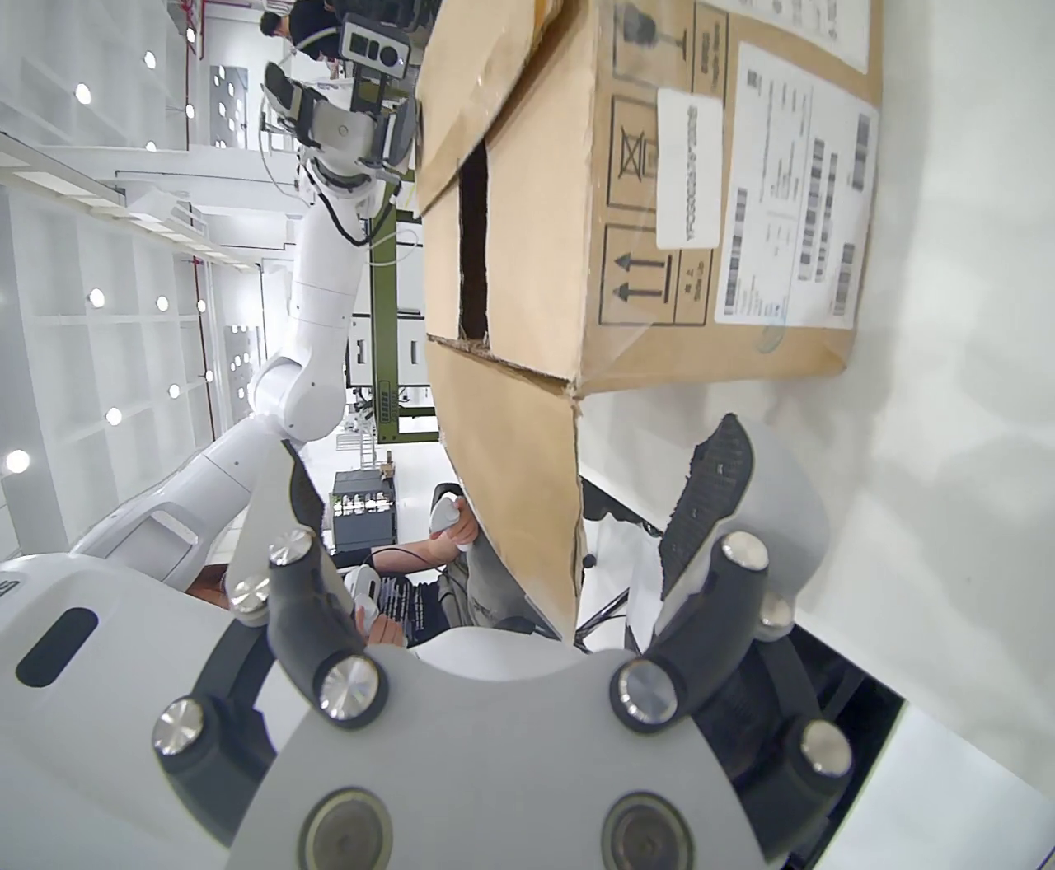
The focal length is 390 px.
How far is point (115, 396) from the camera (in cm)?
467.9
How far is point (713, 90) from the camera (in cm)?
12.6
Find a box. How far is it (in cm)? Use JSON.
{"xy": [646, 185], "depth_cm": 12.6}
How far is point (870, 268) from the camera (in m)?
0.177
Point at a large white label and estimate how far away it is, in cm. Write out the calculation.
Pixel: (804, 140)
Endpoints: (786, 325), (810, 74)
Apparent size = sqrt((810 - 786)**2 + (325 - 74)**2) = 252 px
Actual size ~ 10.0 cm
Distance = focal length * actual size / apparent size = 390 * 10.0 / 252 = 15.5 cm
